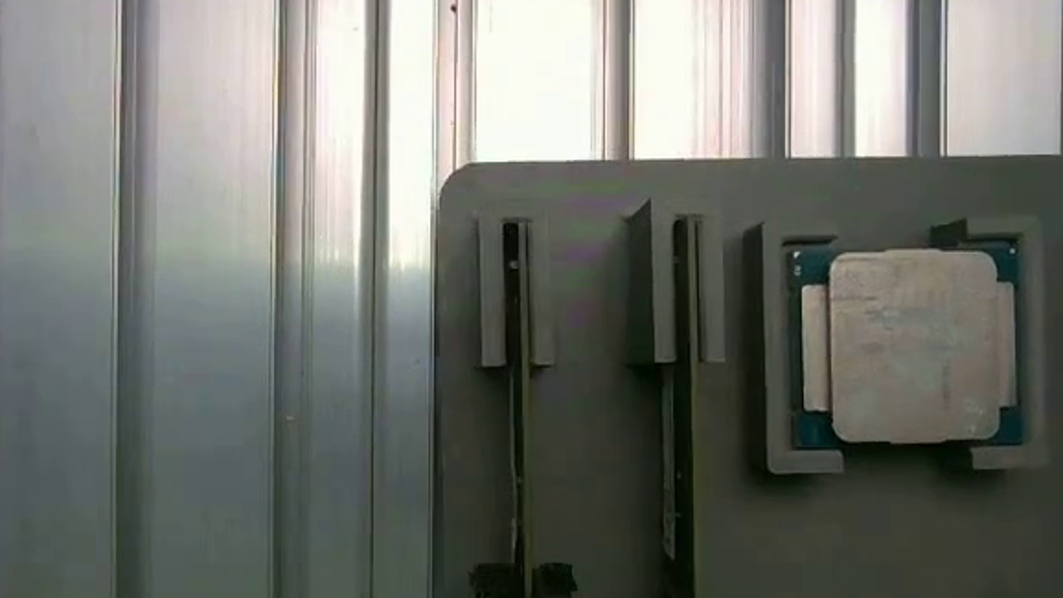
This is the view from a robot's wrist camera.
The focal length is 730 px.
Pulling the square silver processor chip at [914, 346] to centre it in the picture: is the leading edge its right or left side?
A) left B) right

A

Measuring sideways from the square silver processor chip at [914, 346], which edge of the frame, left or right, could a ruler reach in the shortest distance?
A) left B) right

B

